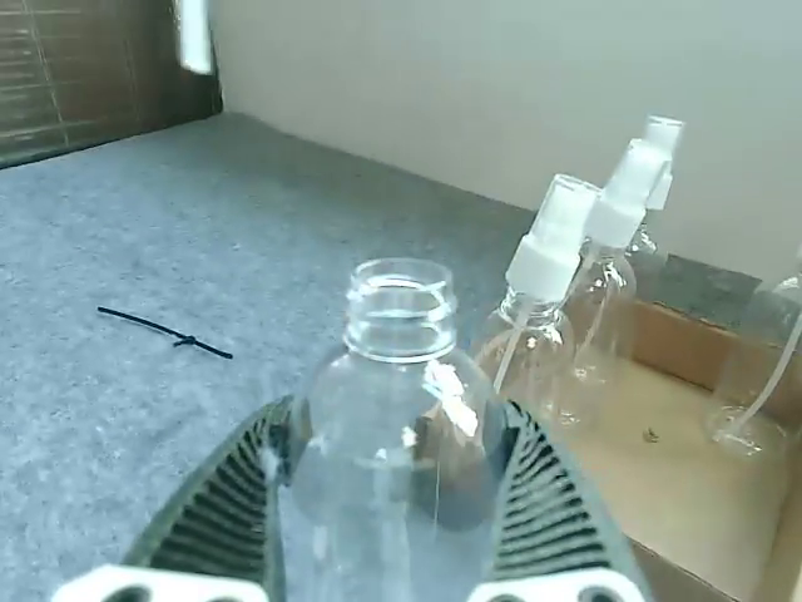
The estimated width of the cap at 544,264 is 18 mm.
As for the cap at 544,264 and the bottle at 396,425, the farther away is the cap.
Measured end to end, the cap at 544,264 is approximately 42 mm.
